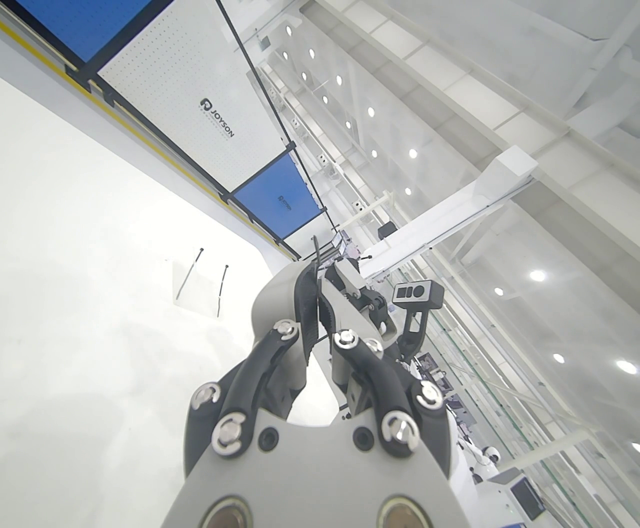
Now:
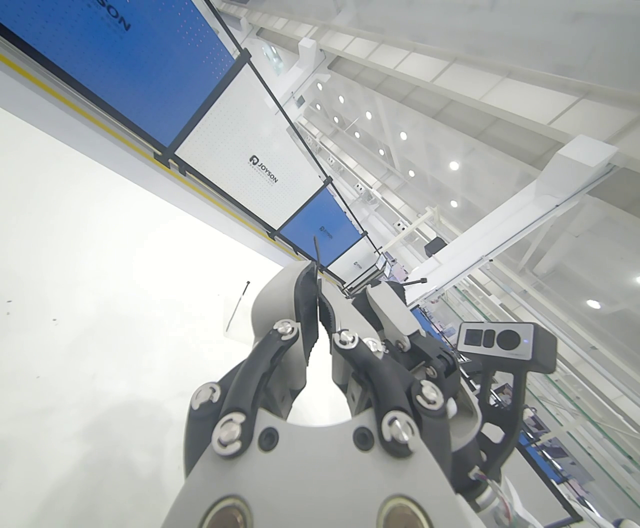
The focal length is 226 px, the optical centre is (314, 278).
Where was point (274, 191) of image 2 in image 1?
[229, 146]
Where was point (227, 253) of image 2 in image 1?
[176, 216]
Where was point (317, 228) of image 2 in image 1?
[276, 197]
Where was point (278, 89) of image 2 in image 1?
[239, 21]
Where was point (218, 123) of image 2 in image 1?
[165, 51]
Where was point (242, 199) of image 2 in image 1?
[191, 150]
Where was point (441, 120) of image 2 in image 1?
[407, 103]
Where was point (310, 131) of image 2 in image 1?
[274, 83]
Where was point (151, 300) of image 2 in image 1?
[88, 265]
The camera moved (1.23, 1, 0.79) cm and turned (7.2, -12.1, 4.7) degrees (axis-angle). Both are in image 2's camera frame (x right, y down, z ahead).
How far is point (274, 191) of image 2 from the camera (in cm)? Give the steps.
Same point in image 1: (229, 146)
Lens distortion: small
Without the rotation = (229, 146) rotated by (-7.2, 12.1, -4.7) degrees = (275, 192)
Disparity in x = 275 - 274 = 1 px, too small to triangulate
Estimated depth ≈ 233.2 cm
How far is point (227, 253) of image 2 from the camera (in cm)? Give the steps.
Same point in image 1: (176, 216)
Lens distortion: small
Without the rotation = (176, 216) rotated by (-7.2, 12.1, -4.7) degrees = (234, 258)
Disparity in x = 234 - 227 = 7 px, too small to triangulate
Estimated depth ≈ 49.8 cm
